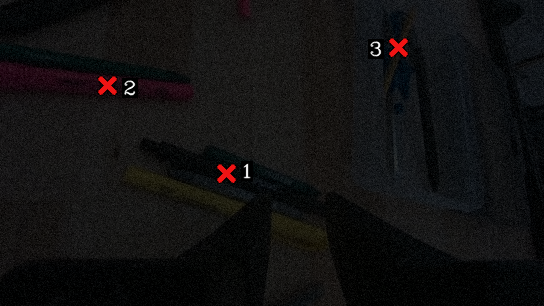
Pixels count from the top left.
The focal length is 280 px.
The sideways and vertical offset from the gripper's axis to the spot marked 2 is four inches to the left and two inches up.
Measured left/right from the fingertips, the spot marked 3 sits four inches to the right.
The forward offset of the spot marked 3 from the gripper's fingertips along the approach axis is seven inches.
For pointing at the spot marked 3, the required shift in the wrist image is up.
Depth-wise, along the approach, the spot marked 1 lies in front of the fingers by two inches.
